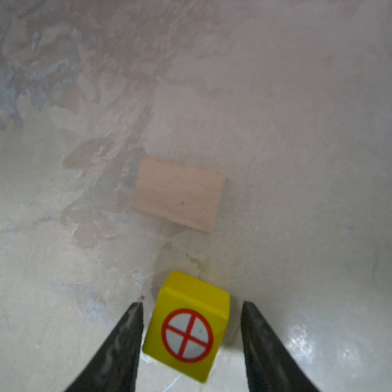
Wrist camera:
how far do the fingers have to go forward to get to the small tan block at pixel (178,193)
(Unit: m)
Approx. 0.005 meters.
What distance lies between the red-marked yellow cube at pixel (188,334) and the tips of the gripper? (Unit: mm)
8 millimeters from the fingertips.
